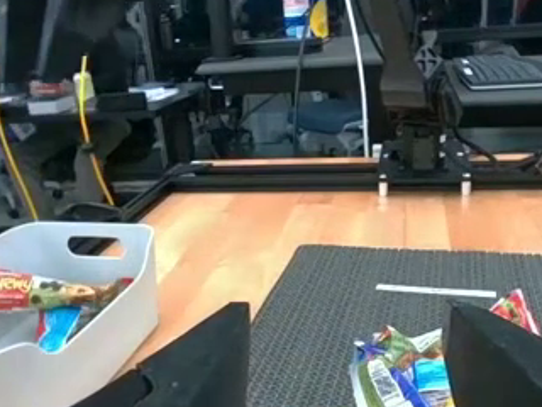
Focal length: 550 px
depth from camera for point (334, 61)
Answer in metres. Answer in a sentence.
Seen from the camera, point (334, 61) lies at a depth of 1.052 m.
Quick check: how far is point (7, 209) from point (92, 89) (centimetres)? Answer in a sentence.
The actual distance between point (7, 209) and point (92, 89) is close to 137.1 cm.
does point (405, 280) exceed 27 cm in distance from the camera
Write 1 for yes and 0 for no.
1
